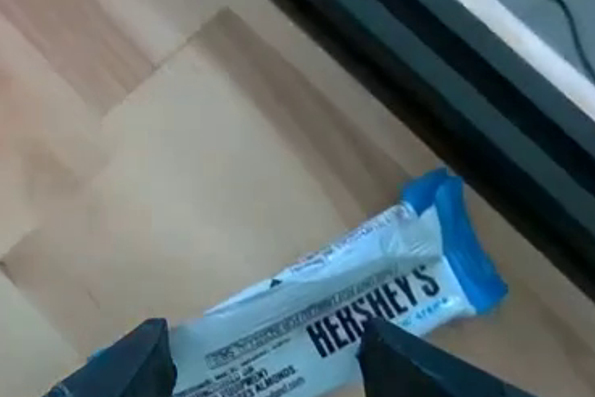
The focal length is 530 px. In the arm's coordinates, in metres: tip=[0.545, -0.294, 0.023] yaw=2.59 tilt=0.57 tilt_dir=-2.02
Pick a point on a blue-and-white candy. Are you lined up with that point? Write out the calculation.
Blue-and-white candy: at (318, 333)
Spot straight below the gripper: (277, 345)
Error right in the image ≈ 0.009 m
Error up in the image ≈ 0.002 m
Image right, in the arm's axes = (cos(yaw), sin(yaw)) = (cos(2.59), sin(2.59)) = (-0.852, 0.524)
Image up, in the arm's axes = (-sin(yaw), cos(yaw)) = (-0.524, -0.852)
Move = error right * image right + error up * image up = 0.009 * (-0.852, 0.524) + 0.002 * (-0.524, -0.852) = (-0.009, 0.003) m
New position = tip + move = (0.545, -0.294) + (-0.009, 0.003) = (0.536, -0.291) m
Distance to move = sqrt((-0.009)^2 + 0.003^2) = 0.009 m
Lined up (within 0.02 m)? 0.009 < 0.02, so yes
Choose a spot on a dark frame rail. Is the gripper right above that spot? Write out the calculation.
Dark frame rail: at (552, 149)
Spot straight below the gripper: (277, 345)
Error right in the image ≈ 0.060 m
Error up in the image ≈ 0.040 m
Image right, in the arm's axes = (cos(yaw), sin(yaw)) = (cos(2.59), sin(2.59)) = (-0.852, 0.524)
Image up, in the arm's axes = (-sin(yaw), cos(yaw)) = (-0.524, -0.852)
Move = error right * image right + error up * image up = 0.060 * (-0.852, 0.524) + 0.040 * (-0.524, -0.852) = (-0.072, -0.003) m
New position = tip + move = (0.545, -0.294) + (-0.072, -0.003) = (0.473, -0.297) m
Distance to move = sqrt((-0.072)^2 + (-0.003)^2) = 0.072 m
Lined up (within 0.02 m)? 0.072 >= 0.02, so no
